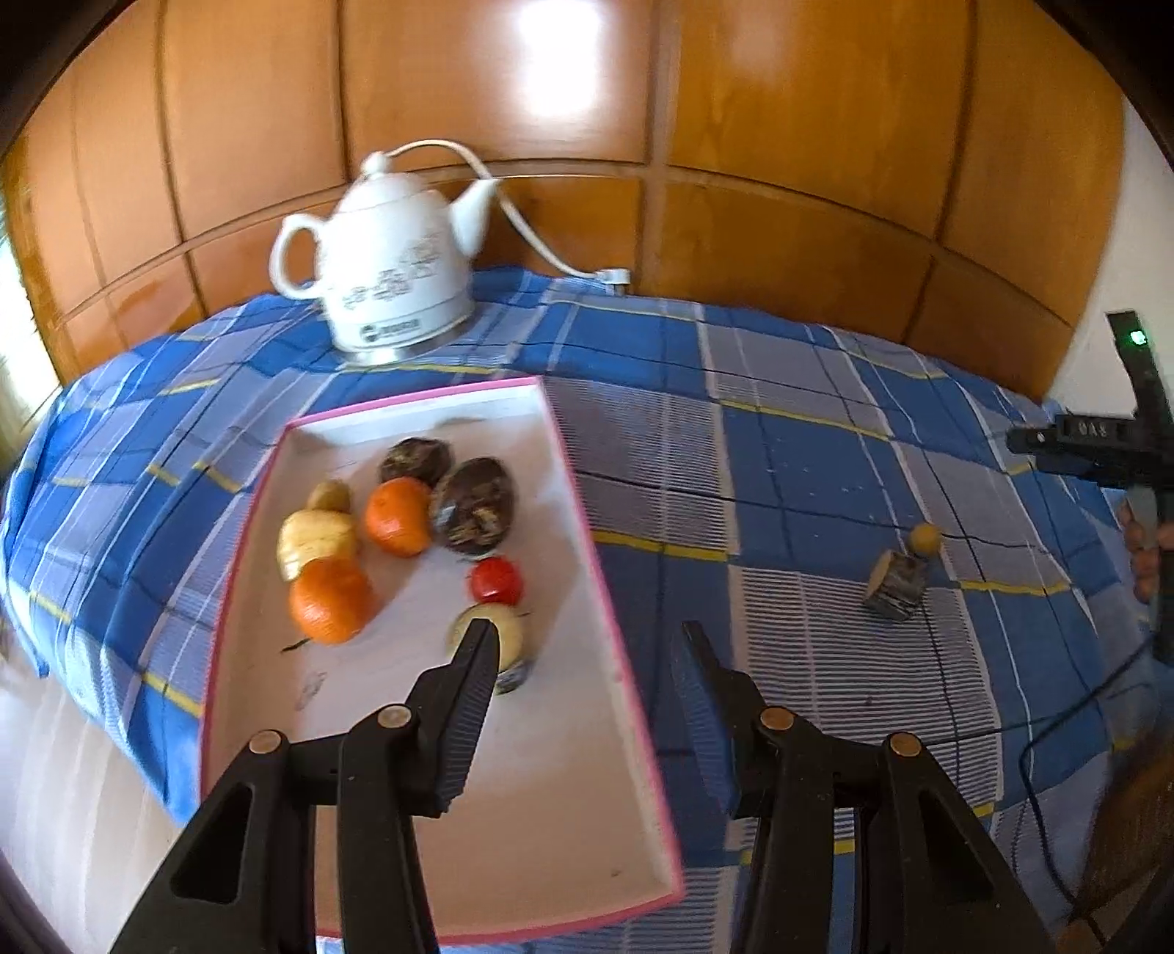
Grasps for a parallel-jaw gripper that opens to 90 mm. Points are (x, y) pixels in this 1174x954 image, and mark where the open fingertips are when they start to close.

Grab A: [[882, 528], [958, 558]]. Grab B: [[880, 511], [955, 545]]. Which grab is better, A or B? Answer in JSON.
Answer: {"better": "A", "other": "slips"}

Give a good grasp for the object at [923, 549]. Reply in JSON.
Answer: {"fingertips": [[915, 522], [927, 572]]}

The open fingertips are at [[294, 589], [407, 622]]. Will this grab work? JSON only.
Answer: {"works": true}

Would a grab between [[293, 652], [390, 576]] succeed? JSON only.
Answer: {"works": true}

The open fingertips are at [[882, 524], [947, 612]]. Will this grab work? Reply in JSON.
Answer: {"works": false, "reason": "misses"}

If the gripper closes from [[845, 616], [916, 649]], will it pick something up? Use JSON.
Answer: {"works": false, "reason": "misses"}

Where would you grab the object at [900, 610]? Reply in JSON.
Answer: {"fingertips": [[853, 573], [920, 617]]}

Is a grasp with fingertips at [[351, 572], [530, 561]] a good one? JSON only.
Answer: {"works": false, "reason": "slips"}

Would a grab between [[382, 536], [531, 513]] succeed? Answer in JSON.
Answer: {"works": false, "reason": "slips"}

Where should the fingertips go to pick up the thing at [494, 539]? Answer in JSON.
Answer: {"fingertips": [[362, 524], [528, 514]]}

